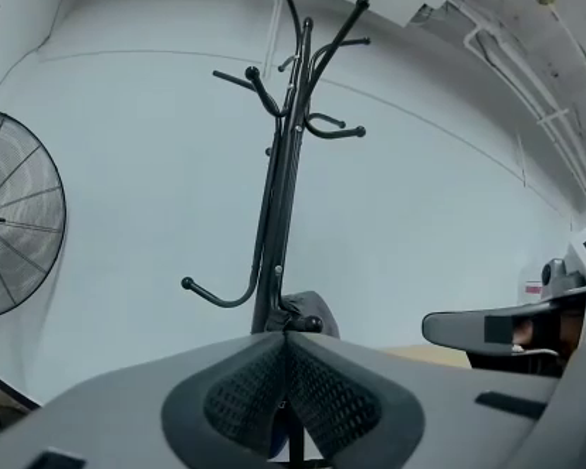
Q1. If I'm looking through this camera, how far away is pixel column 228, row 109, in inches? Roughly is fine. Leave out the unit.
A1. 39

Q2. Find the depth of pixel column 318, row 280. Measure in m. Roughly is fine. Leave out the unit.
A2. 1.00

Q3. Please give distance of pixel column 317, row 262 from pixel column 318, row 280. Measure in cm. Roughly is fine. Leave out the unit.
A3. 9

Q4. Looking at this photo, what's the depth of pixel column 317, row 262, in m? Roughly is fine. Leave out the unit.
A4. 1.00

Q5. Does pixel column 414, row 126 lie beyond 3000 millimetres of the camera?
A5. nope

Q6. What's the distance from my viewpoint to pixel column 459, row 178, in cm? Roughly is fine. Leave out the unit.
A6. 135

